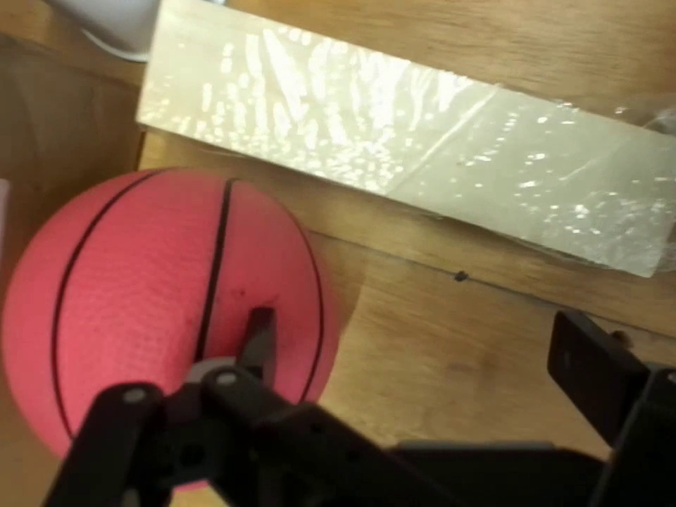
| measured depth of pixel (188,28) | 20.5 cm |
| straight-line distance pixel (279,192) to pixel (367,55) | 7.7 cm |
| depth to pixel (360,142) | 20.5 cm |
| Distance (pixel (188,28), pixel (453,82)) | 10.7 cm |
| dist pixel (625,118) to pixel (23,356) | 23.2 cm |
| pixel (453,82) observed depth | 19.9 cm |
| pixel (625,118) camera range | 20.8 cm |
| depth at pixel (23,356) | 15.3 cm |
